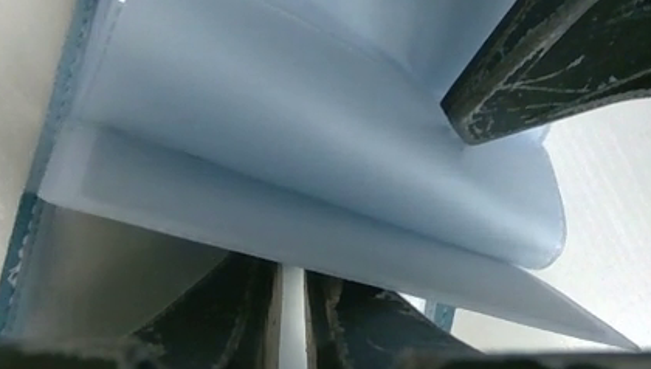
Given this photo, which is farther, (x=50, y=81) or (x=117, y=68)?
(x=50, y=81)

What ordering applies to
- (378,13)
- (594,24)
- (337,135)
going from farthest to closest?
(378,13) > (337,135) > (594,24)

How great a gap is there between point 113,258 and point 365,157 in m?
0.060

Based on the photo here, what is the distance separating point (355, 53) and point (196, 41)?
34 mm

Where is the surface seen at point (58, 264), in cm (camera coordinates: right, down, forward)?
(-5.5, 1.6, 13.8)

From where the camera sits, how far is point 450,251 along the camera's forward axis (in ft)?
0.411

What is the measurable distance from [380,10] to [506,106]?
41 mm

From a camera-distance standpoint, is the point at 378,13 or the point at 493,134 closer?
the point at 493,134

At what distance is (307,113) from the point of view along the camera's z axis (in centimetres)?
11.7

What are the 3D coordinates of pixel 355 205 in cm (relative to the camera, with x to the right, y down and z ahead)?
(0.5, 0.4, 12.4)

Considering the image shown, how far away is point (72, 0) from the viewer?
0.454ft

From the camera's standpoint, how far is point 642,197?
0.637ft

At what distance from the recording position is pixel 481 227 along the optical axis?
12.8 centimetres

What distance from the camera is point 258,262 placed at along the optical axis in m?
0.110

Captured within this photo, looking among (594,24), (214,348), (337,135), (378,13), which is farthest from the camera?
(378,13)

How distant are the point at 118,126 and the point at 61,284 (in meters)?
0.046

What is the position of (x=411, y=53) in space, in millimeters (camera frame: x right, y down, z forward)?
(18, -28, 140)

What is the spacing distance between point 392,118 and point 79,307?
7.6cm

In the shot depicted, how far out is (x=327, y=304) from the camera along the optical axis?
0.300 feet

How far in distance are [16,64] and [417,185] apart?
0.281 ft

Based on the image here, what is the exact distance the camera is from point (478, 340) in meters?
0.177

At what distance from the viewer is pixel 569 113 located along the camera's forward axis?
120 millimetres
